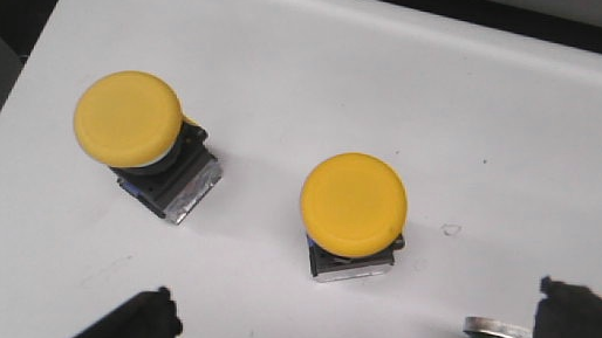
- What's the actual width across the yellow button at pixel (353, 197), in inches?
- 1.5 in
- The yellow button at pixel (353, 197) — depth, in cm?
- 20.3 cm
